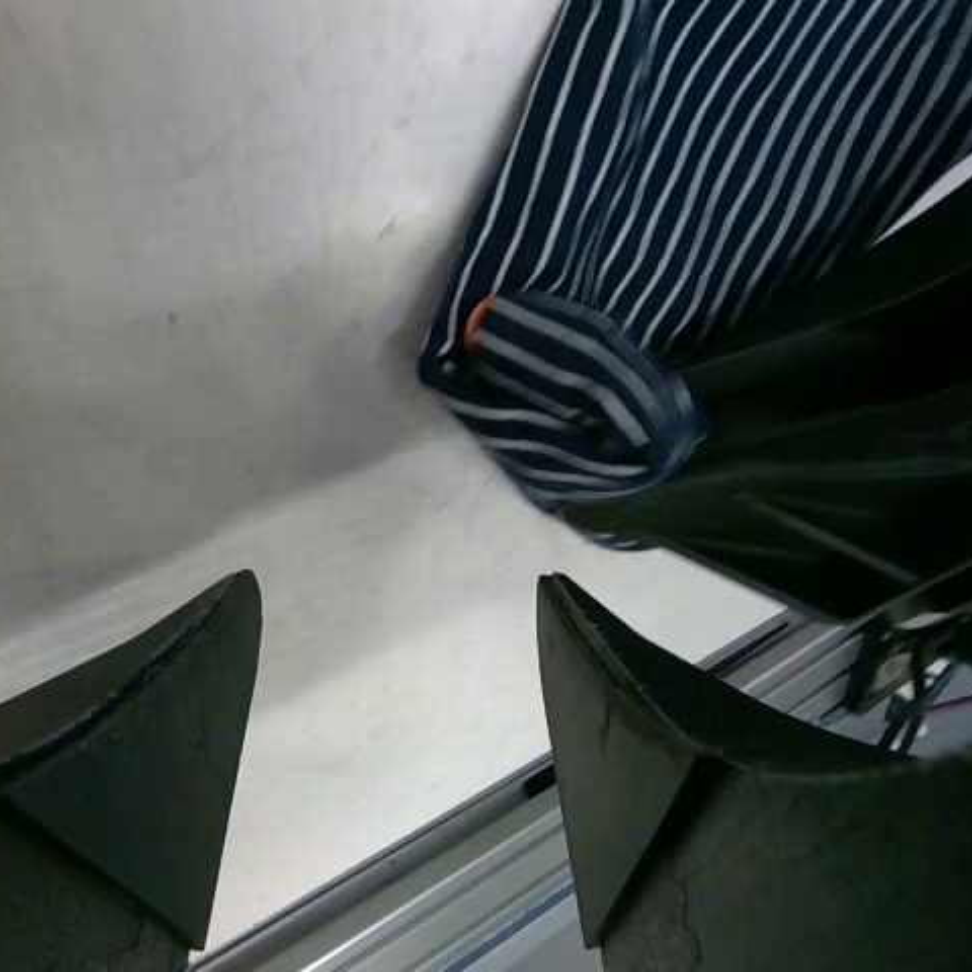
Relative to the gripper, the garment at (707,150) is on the right.
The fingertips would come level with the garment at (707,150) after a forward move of 0.085m.
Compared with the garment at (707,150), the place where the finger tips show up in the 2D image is lower.
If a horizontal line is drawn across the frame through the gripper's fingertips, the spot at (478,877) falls below it.
